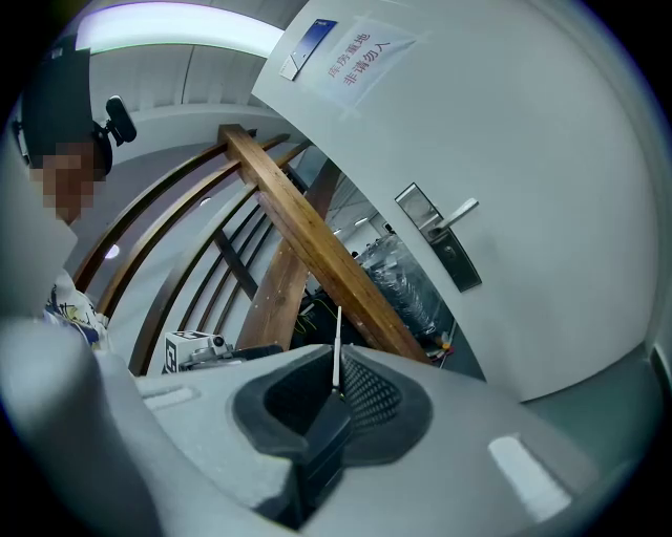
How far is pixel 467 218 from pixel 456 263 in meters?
0.12

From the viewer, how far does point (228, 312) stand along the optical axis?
159.7 cm

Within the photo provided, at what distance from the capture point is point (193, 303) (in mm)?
1409

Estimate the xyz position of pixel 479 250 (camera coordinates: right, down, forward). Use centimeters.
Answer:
(36.9, -4.3, 32.9)

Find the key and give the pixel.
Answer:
[337,352]

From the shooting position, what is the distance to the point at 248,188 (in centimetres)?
69.1

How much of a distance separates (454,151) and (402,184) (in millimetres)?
155

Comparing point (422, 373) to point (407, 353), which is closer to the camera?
point (422, 373)

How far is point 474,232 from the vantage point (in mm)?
323

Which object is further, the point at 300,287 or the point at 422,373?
the point at 300,287

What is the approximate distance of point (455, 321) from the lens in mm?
1228

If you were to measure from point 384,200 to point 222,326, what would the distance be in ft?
6.48

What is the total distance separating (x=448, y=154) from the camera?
11.22 inches

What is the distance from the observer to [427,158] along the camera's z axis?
1.040 feet

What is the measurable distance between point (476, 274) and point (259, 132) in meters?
1.67

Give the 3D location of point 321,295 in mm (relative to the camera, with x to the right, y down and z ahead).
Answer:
(-121, 227, 1238)

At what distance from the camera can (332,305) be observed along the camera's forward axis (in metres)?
1.20

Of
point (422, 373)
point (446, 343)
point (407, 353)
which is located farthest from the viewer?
point (446, 343)
